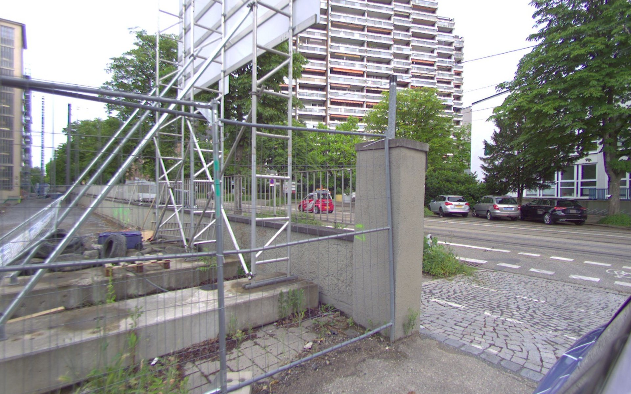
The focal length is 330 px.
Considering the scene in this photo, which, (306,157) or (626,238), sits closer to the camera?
(626,238)

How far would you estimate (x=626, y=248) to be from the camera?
9.56 metres

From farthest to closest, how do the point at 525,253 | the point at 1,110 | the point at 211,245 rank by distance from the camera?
1. the point at 1,110
2. the point at 525,253
3. the point at 211,245

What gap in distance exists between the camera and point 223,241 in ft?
18.6

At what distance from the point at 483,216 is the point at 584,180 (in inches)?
632

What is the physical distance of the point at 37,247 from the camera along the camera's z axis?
472 centimetres

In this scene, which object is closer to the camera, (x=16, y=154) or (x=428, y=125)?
(x=428, y=125)

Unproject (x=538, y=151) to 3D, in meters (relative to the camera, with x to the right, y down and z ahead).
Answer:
(13.84, -2.46, 19.87)

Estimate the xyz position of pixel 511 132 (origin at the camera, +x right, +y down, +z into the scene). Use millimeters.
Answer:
(14292, -4154, 23336)

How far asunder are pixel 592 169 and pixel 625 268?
101ft

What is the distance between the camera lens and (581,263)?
25.2 feet

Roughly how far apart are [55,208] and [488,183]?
88.3 ft

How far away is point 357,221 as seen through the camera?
3.55 meters

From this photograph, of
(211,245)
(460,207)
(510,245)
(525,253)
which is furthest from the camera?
(460,207)

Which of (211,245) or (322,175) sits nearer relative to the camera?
(322,175)

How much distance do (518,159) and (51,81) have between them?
86.1 ft

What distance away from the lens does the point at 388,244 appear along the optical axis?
9315 mm

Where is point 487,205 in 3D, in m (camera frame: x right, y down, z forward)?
(11.21, 0.77, 20.78)

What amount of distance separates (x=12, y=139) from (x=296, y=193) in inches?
2832

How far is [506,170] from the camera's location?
24.0 m

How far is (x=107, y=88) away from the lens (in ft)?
5.96

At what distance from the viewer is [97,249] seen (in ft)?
16.5

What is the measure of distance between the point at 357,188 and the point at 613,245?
11.1 m
